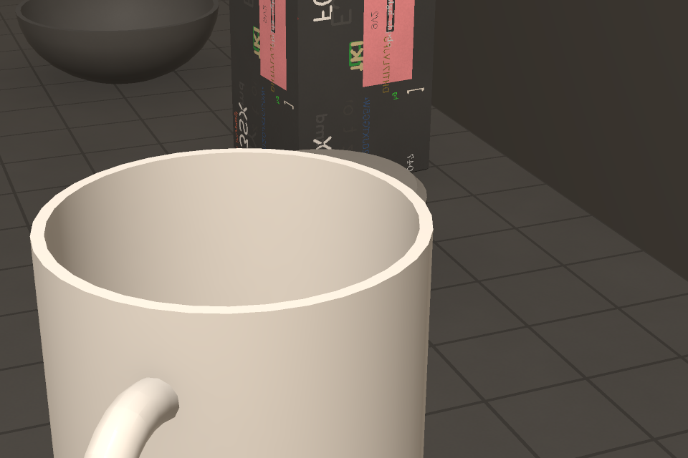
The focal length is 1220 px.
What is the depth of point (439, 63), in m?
1.295
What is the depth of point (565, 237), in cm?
52.9
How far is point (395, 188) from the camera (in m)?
0.295
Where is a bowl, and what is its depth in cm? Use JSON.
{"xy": [117, 47], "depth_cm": 67.9}
